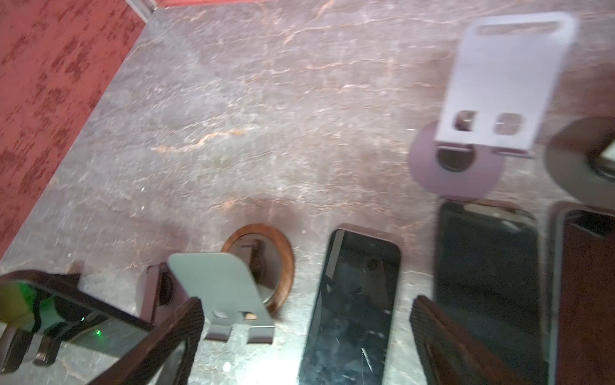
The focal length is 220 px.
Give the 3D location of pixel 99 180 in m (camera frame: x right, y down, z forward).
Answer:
(-0.344, -0.010, 0.363)

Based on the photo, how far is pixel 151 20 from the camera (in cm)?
49.0

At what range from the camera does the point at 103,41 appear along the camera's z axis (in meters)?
0.481

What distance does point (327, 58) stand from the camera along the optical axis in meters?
0.309

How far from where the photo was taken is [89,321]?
17.4 cm

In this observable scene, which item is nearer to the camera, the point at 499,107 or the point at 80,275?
the point at 499,107

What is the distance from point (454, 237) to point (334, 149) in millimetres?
145

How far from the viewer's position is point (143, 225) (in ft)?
1.003

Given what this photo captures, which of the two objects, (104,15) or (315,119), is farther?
(104,15)

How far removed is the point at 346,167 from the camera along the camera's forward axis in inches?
9.84

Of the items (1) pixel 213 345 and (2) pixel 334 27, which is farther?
(2) pixel 334 27

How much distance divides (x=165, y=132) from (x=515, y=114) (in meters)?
0.429

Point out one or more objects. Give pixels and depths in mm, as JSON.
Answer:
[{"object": "black phone", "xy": [359, 300], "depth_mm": 196}, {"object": "grey phone stand", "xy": [220, 289], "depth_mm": 177}]

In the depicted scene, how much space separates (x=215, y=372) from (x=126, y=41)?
67.8 cm

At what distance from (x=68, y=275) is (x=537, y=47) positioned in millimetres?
537

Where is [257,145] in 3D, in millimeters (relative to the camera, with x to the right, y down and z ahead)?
(-63, -52, 294)

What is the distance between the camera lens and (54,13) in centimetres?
41.0

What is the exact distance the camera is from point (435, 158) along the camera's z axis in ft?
0.741
